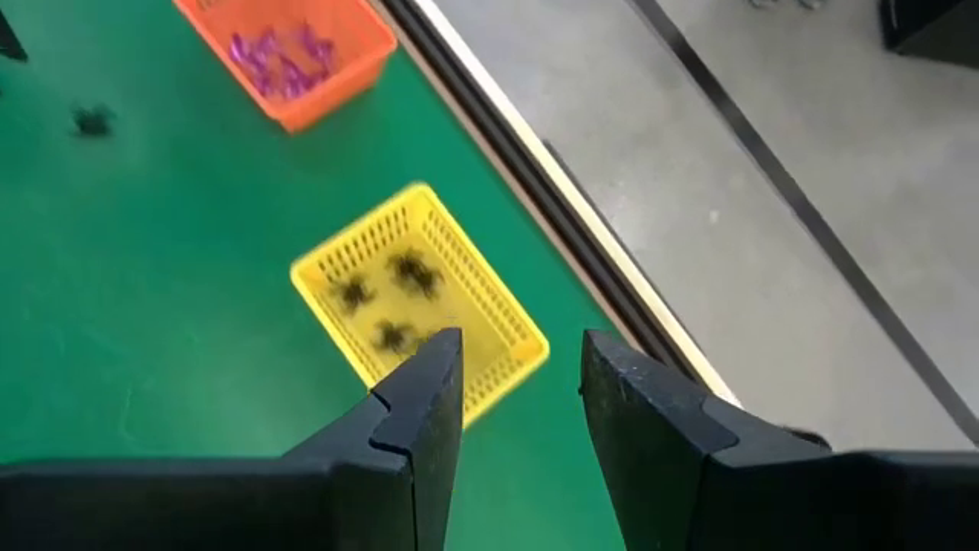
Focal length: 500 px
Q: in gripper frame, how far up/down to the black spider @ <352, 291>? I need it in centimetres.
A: Down 9.1 centimetres
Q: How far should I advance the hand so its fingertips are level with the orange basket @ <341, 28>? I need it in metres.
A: 0.368 metres
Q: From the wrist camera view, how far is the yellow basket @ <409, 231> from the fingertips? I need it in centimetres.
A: 30.5 centimetres
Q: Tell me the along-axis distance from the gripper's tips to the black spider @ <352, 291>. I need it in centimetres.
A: 25.7 centimetres
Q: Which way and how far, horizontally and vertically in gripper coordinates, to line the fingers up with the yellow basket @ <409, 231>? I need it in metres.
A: Left 0.074 metres / down 0.054 metres
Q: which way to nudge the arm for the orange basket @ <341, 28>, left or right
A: Left
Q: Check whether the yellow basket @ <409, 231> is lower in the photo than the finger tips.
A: No
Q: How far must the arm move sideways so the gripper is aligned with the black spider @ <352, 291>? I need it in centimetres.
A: Left 11.4 centimetres
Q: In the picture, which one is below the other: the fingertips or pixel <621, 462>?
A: Pixel <621, 462>
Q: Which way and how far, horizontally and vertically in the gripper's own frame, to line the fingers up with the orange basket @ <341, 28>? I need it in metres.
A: Left 0.134 metres / up 0.102 metres
